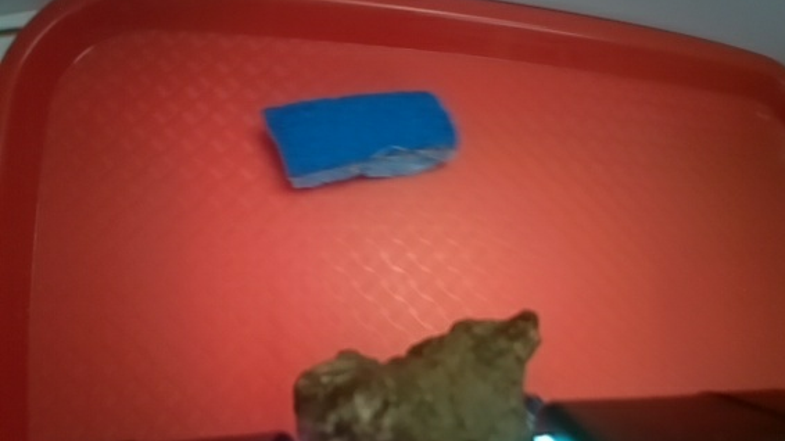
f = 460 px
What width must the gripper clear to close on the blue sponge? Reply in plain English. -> Maybe 2.9 centimeters.
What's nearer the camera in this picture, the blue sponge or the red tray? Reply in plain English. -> Closer: the blue sponge
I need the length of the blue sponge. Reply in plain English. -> Approximately 6.6 centimeters.
